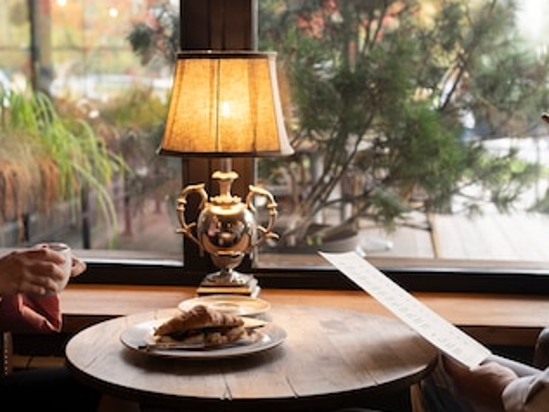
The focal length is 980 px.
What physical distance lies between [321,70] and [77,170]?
2.58 ft

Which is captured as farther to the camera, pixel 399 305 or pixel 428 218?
pixel 428 218

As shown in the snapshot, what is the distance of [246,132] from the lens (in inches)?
92.0

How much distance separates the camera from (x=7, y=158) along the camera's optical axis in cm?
295

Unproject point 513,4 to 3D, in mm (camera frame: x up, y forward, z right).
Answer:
(547, 2674, 648)

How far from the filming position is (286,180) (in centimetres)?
283

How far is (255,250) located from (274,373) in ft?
3.51

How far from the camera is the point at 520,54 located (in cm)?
269

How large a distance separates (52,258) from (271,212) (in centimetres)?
82

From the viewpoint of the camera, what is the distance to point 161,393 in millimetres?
1644

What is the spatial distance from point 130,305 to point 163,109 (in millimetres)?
599

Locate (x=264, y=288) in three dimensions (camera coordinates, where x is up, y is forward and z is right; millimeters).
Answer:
(-236, 2809, -30)

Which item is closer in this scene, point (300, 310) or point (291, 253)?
point (300, 310)

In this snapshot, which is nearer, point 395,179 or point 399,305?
point 399,305

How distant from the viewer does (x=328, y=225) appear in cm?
284

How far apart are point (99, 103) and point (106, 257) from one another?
0.46 meters

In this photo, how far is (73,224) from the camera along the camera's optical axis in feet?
9.75

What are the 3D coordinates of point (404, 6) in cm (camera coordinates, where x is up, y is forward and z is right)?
(55, 272, 36)

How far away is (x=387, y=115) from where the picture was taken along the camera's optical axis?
276cm

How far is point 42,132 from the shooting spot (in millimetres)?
2928

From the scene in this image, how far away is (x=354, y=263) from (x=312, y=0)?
3.02 ft
